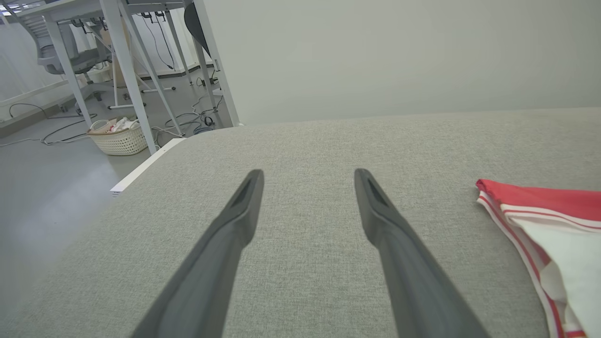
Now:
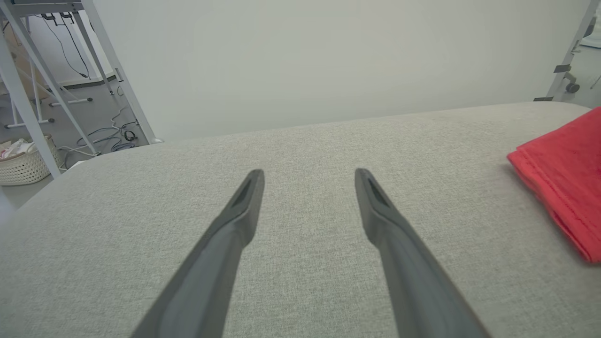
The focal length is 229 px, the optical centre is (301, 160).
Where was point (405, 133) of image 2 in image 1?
[499, 126]
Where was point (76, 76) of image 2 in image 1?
[165, 67]
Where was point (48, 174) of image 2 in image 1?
[145, 148]
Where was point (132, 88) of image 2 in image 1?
[226, 77]
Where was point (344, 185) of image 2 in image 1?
[438, 169]
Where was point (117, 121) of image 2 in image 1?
[196, 108]
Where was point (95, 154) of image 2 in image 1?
[180, 134]
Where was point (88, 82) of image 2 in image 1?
[173, 73]
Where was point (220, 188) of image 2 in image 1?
[319, 162]
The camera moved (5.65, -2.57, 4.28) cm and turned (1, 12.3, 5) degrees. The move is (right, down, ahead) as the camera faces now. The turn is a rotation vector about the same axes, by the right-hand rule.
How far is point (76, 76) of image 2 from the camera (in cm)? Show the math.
In image 1: (165, 67)
Lens distortion: too large to triangulate
Estimated depth ≈ 213.9 cm
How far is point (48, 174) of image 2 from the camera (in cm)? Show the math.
In image 1: (145, 148)
Lens distortion: too large to triangulate
Estimated depth ≈ 107.1 cm
